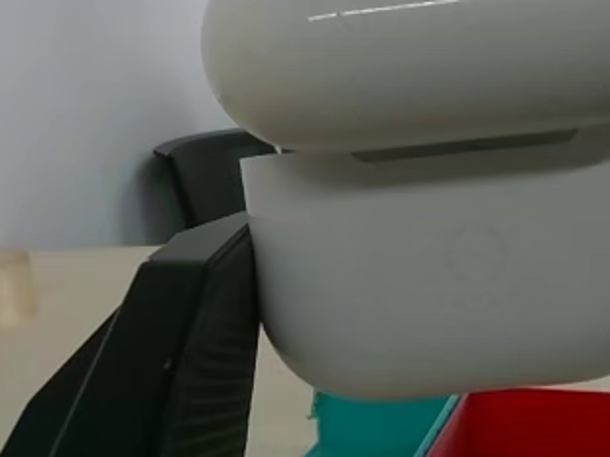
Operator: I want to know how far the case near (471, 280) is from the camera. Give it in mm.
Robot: 85
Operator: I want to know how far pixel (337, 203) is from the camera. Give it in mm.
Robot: 87
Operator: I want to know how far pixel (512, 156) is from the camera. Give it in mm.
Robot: 82
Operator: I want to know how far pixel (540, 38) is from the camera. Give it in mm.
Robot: 69
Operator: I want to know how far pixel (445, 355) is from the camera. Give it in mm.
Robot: 86
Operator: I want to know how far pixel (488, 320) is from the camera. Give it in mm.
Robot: 85
